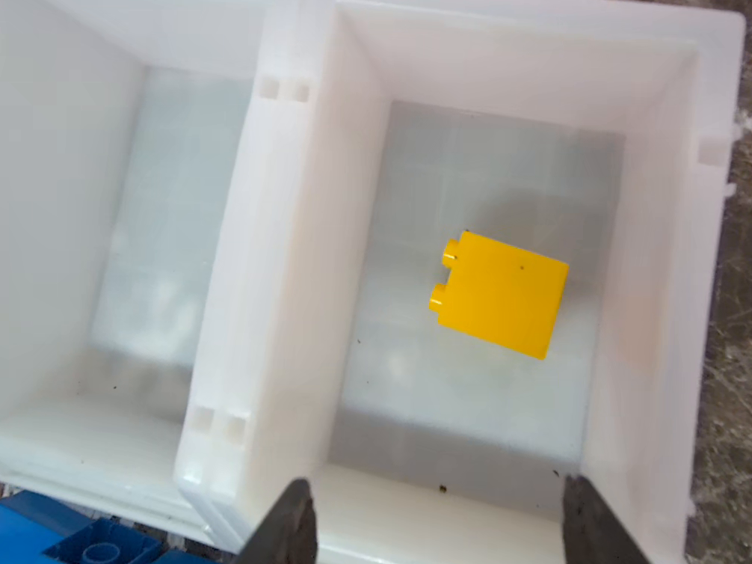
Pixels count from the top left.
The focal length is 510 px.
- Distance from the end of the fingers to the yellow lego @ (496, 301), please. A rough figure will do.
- 84mm
